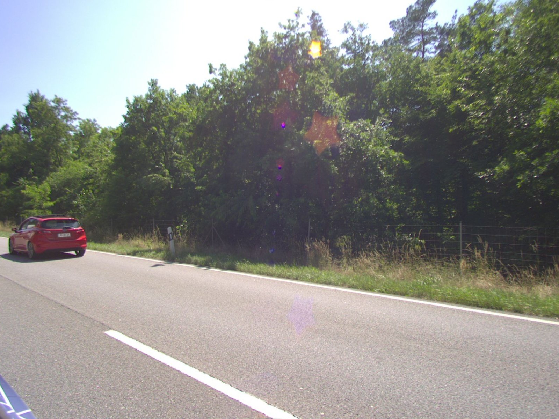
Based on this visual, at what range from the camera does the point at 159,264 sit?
1043 cm

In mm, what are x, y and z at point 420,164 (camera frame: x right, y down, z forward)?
(5647, -1760, 14078)

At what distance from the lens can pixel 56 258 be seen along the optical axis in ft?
32.9

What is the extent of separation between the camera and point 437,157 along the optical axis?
15.2 m

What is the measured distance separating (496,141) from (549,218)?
3.78 metres

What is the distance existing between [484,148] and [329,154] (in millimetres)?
5980

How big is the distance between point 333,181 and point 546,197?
7057mm

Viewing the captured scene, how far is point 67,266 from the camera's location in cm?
1018

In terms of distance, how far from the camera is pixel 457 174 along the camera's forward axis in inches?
534

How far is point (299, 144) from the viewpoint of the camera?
1325 centimetres

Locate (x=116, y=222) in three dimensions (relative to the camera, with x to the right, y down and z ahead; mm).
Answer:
(-10748, 806, 22703)

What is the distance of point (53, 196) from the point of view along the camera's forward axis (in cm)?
4146

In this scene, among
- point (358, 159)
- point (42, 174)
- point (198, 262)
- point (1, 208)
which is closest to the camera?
point (198, 262)

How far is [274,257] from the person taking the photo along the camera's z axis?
1098cm

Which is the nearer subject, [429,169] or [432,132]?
[429,169]

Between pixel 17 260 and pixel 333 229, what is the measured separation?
11.2 metres

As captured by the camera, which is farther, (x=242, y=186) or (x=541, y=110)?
(x=242, y=186)

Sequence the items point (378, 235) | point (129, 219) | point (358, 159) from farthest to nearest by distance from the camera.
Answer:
1. point (129, 219)
2. point (358, 159)
3. point (378, 235)

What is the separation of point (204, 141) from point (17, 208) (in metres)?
39.9

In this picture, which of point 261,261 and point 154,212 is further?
point 154,212

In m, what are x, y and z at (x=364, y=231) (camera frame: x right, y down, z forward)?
(3.15, 0.80, 12.97)

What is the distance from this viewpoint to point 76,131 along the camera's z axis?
184 ft

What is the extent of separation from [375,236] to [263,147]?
19.5ft
